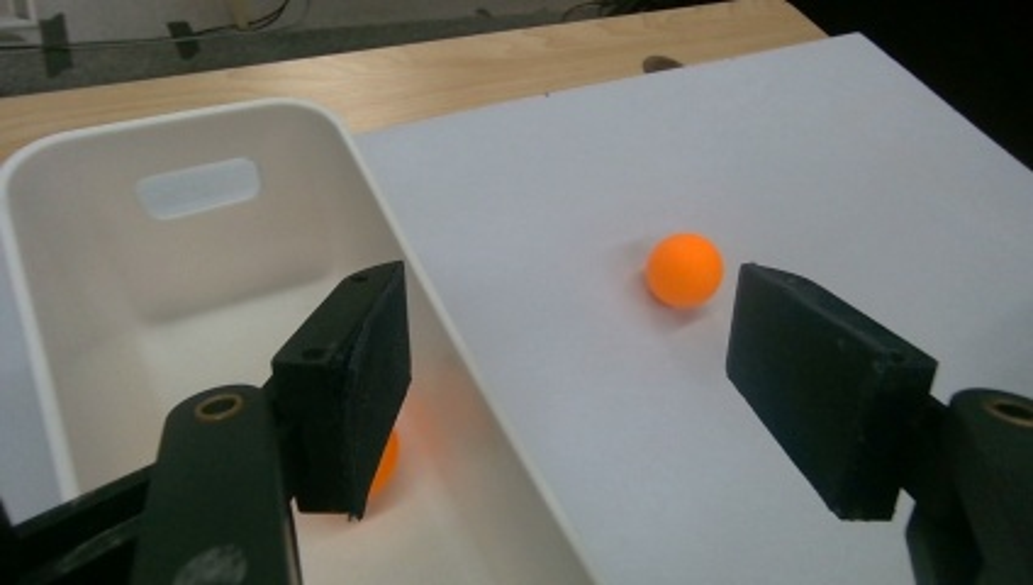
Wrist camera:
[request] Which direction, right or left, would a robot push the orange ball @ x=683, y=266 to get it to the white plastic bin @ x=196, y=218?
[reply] left
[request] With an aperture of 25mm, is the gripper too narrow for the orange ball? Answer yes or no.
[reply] Yes.
